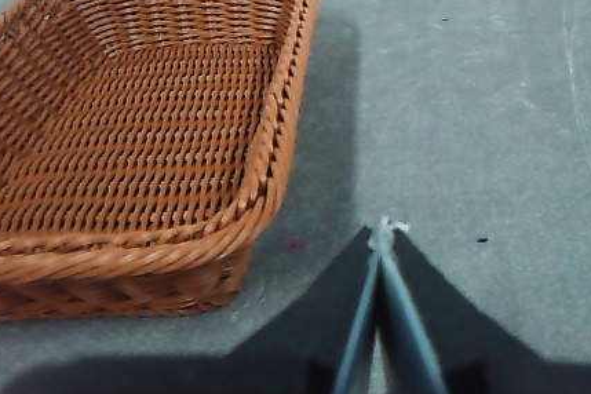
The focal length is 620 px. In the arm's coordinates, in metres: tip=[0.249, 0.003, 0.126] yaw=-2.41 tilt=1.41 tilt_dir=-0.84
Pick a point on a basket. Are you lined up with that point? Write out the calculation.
Basket: at (130, 137)
Where the gripper would land if lowered vertically: below the image
Offset right in the image ~ -0.150 m
Offset up in the image ~ 0.200 m
Image right, in the arm's axes = (cos(yaw), sin(yaw)) = (cos(-2.41), sin(-2.41)) = (-0.744, -0.668)
Image up, in the arm's axes = (-sin(yaw), cos(yaw)) = (0.668, -0.744)
Move = offset right * image right + offset up * image up = -0.150 * (-0.744, -0.668) + 0.200 * (0.668, -0.744) = (0.245, -0.049) m
Goal = tip + move = (0.249, 0.003) + (0.245, -0.049) = (0.494, -0.046) m
Length of the move = sqrt(0.245**2 + (-0.049)**2) = 0.250 m
Lined up (within 0.02 m)? 0.250 >= 0.02, so no
